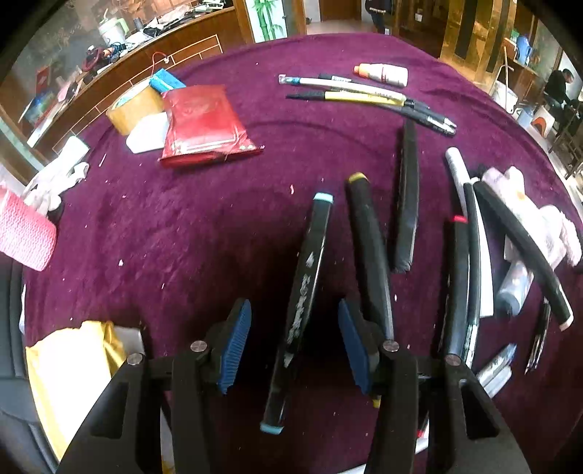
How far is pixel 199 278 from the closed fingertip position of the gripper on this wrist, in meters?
0.063

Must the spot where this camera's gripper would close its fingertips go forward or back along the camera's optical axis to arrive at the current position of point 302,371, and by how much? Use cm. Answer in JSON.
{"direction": "back", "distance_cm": 2.0}

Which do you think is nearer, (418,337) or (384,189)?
(418,337)

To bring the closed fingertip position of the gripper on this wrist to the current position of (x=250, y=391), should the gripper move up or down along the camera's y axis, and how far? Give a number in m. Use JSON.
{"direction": "down", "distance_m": 0.049}

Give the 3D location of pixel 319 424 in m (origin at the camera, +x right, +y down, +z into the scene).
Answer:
(0.015, 0.101, 0.096)

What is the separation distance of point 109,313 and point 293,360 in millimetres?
155

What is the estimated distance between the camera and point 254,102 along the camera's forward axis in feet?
0.694

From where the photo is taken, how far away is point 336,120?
0.184m

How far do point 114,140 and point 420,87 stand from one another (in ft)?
1.495

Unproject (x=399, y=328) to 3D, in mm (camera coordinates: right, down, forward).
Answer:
(62, 48, 113)

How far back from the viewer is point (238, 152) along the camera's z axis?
16.7cm

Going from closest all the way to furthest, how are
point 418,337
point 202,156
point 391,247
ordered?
point 418,337 → point 391,247 → point 202,156

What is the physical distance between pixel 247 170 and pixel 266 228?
0.057m

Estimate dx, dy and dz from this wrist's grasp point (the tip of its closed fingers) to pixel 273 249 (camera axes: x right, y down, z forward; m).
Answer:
(-0.012, -0.032, 0.009)

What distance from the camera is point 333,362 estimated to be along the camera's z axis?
0.362ft

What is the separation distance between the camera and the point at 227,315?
0.126m

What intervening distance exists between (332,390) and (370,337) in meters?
0.050

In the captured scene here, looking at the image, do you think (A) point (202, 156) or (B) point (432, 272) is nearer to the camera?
(B) point (432, 272)

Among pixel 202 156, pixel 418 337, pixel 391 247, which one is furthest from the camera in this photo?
pixel 202 156

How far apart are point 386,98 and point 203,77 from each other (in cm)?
29.0

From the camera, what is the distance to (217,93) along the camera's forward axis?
191mm

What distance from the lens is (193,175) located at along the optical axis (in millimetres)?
175

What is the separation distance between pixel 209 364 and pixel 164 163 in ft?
0.522

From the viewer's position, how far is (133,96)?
0.678ft

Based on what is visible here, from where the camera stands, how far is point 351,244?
0.446 feet

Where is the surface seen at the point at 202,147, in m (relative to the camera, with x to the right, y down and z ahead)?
(-0.073, -0.080, 0.158)

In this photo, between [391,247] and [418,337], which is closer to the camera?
[418,337]
